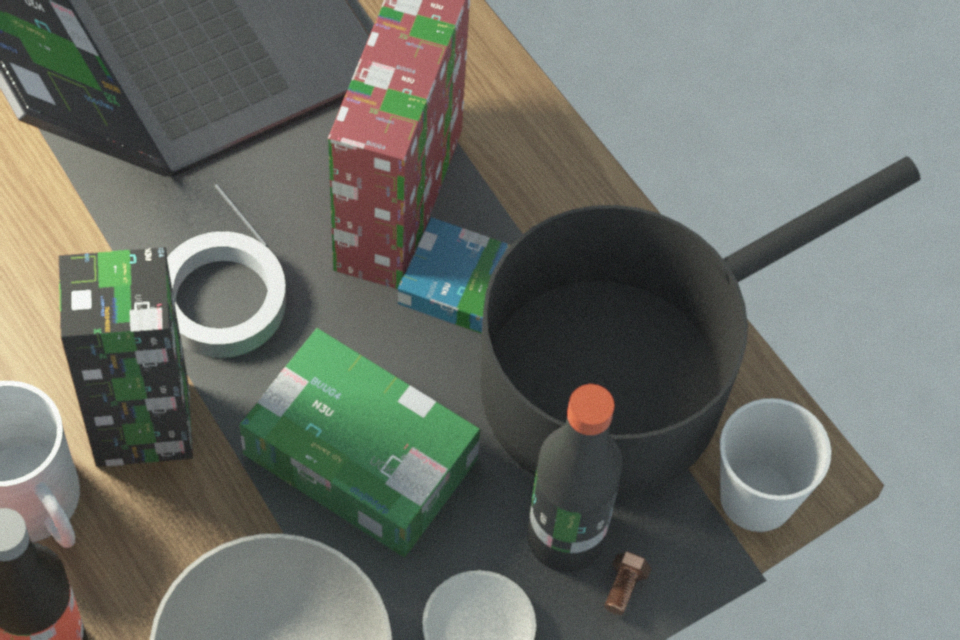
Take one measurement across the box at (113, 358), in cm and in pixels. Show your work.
Physical size: about 8.5 cm
Endpoints: (68, 366), (182, 347)
Size in the image = sqrt((182 - 68)^2 + (366 - 347)^2) = 116 px
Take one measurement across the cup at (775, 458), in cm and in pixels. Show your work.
Physical size: about 10.1 cm
Endpoints: (775, 399), (775, 527)
Size in the image = 527 - 399 = 128 px
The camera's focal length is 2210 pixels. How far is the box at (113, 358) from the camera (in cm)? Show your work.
Distance = focal length * physical size / size in the image = 2210 * 8.5 / 116 = 161.9 cm
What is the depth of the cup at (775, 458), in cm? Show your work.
Distance = focal length * physical size / size in the image = 2210 * 10.1 / 128 = 174.4 cm
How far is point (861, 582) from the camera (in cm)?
263.1
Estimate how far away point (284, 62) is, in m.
1.884
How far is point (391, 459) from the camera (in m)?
1.664
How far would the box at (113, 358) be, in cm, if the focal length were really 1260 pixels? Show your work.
Distance = focal length * physical size / size in the image = 1260 * 8.5 / 116 = 92.3 cm
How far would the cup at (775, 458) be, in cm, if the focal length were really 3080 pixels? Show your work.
Distance = focal length * physical size / size in the image = 3080 * 10.1 / 128 = 243.0 cm
